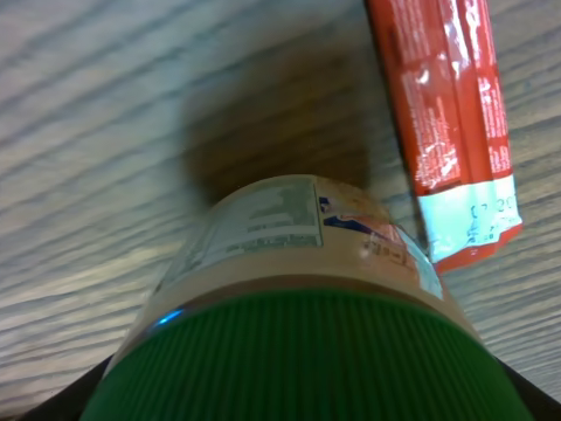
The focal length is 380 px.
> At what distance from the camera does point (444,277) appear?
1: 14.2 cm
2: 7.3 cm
1
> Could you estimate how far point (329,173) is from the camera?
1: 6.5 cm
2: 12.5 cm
2
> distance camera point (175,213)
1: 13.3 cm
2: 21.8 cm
1
